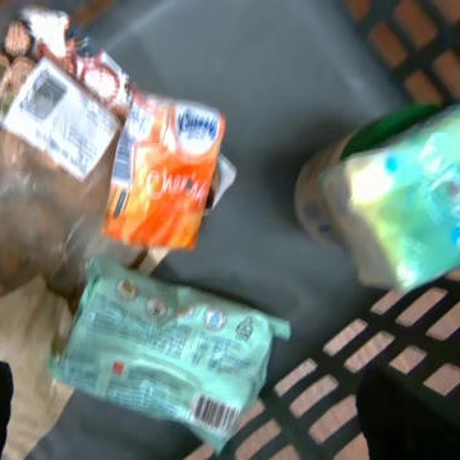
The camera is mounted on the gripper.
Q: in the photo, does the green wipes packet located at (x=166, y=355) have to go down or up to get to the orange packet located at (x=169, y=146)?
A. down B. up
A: B
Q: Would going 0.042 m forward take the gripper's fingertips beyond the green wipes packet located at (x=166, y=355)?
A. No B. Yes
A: A
